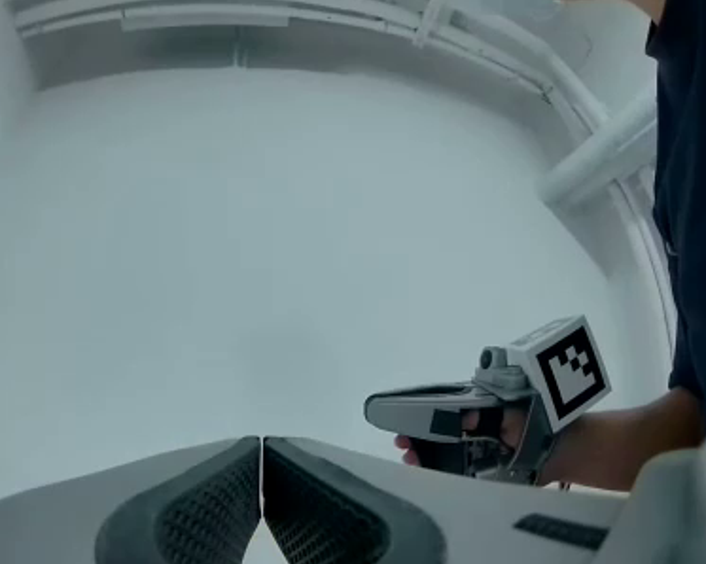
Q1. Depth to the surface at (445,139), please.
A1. Around 149.0 cm.

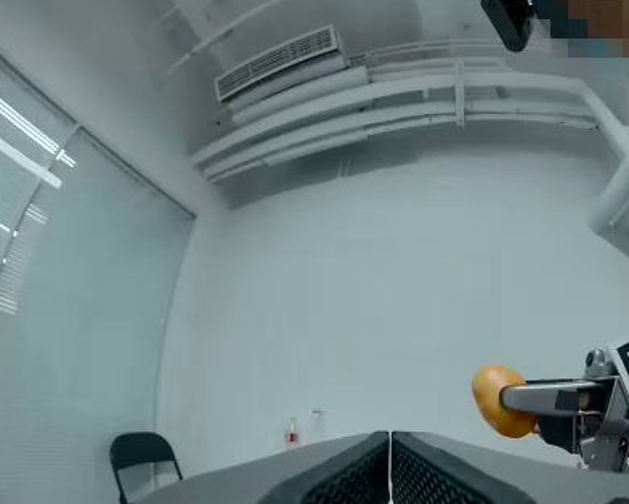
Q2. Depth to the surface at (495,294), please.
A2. Around 100.2 cm.

